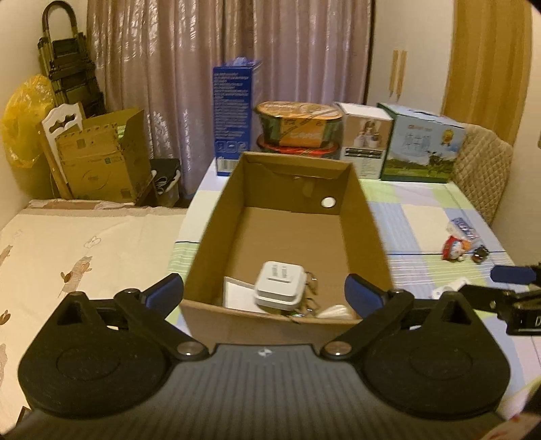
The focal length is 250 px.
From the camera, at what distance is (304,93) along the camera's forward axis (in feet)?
4.65

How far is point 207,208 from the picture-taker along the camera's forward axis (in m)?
0.54

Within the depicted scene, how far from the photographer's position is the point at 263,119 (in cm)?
55.0

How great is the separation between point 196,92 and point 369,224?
145.4 centimetres

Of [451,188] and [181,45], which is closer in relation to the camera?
[451,188]

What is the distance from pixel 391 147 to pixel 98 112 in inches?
71.33

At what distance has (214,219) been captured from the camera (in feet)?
1.06

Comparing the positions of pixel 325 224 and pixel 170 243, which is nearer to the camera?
pixel 325 224

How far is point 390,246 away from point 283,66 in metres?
1.30

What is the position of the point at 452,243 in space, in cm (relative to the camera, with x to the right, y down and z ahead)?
(38.2, 6.0, 41.0)

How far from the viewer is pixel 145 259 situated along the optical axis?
2.466 feet

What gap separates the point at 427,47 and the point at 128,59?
66.65 inches

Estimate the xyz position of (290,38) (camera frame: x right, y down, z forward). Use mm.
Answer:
(151, -1026, 1214)

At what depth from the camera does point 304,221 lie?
0.51 meters

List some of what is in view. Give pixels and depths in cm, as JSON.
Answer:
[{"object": "cardboard box", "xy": [368, 217], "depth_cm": 33.5}]

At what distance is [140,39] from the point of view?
118.0 centimetres

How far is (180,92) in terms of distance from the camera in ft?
4.62

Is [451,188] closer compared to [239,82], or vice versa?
[239,82]
